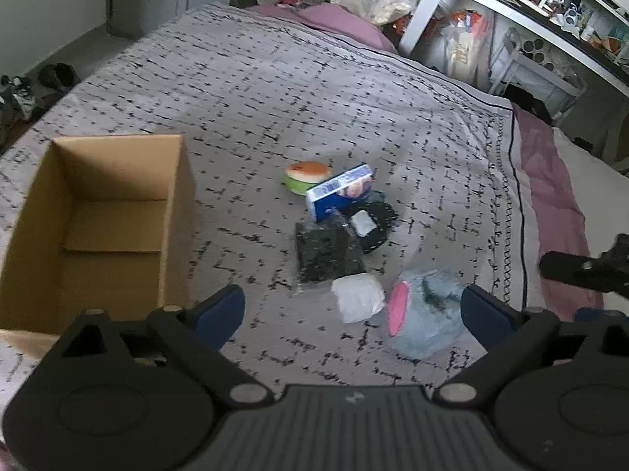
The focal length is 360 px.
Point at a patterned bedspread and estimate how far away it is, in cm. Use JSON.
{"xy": [260, 95], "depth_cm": 53.4}
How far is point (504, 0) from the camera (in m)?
0.656
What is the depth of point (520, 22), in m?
0.665
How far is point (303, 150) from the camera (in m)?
0.460
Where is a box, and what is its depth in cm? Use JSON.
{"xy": [348, 188], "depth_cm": 36.6}
